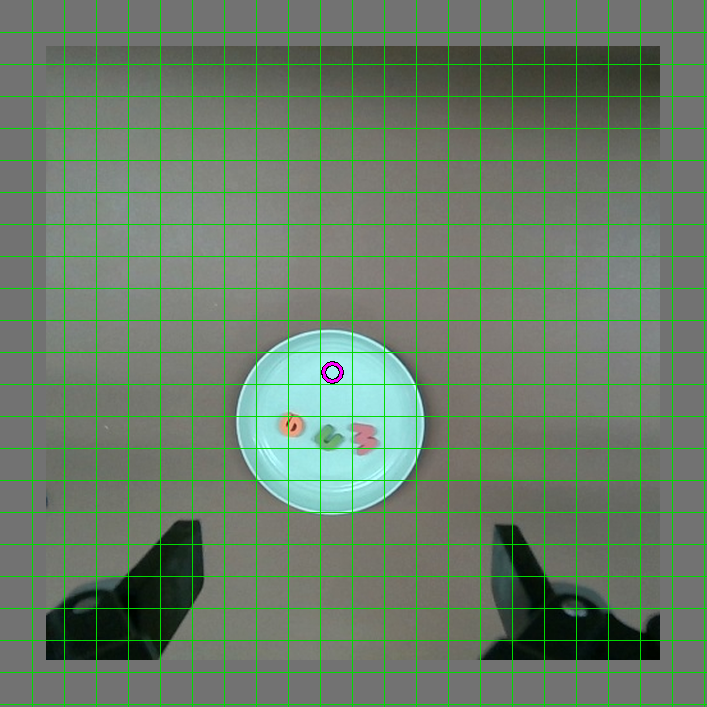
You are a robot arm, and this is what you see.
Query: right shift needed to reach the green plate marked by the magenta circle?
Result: Nope
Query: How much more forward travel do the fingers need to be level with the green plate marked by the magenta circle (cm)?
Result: 37.3 cm
